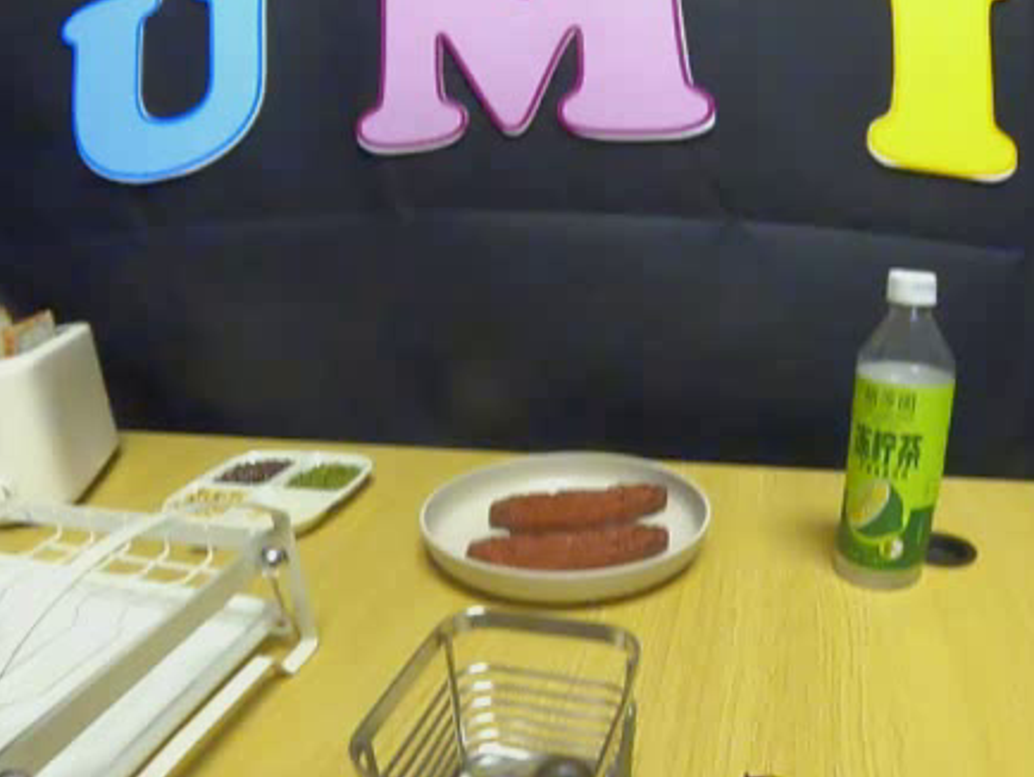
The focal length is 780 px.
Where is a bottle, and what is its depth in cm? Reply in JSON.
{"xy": [904, 363], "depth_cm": 40.2}
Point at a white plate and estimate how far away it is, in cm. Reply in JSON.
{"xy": [587, 470], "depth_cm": 60.7}
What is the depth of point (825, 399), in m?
0.711
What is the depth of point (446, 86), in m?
0.648
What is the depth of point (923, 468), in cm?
41.8
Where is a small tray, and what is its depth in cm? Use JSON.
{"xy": [270, 487], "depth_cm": 62.0}
